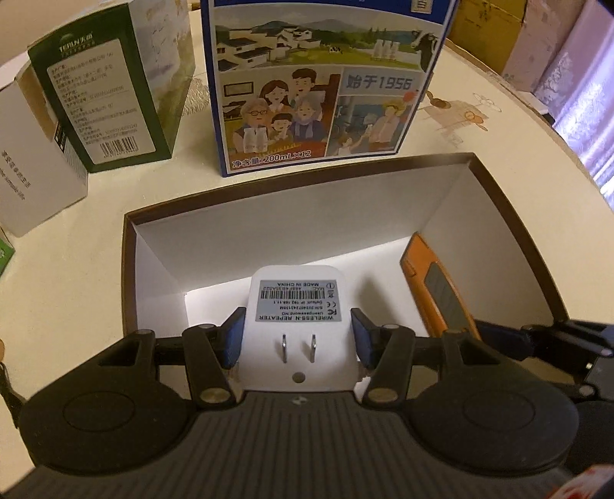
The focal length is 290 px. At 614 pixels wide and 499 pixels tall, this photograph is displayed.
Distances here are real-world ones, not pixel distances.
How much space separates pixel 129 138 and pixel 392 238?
30.8cm

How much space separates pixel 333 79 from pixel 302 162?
109 mm

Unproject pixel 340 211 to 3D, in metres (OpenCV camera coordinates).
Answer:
(0.030, -0.023, 0.199)

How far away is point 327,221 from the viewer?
204 millimetres

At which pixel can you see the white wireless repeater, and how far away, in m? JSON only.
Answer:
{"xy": [297, 303], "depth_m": 0.136}

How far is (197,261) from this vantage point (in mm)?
195

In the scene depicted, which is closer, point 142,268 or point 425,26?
point 142,268

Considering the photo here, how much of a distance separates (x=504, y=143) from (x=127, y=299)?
59.0 centimetres

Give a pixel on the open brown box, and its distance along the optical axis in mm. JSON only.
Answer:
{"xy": [510, 238], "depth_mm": 166}

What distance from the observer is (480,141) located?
39.6 centimetres

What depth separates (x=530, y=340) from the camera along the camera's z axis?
4.72 inches

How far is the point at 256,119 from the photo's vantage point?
0.248 meters

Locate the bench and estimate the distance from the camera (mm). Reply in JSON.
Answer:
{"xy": [76, 287], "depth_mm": 225}

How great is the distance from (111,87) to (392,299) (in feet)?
1.126

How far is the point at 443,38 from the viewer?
0.200 m

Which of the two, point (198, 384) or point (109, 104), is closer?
point (198, 384)

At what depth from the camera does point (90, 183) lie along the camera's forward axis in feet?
0.946

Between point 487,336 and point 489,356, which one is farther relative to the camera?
point 487,336

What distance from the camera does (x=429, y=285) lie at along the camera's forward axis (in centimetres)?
16.1

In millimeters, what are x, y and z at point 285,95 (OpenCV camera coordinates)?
(-12, -134, 233)
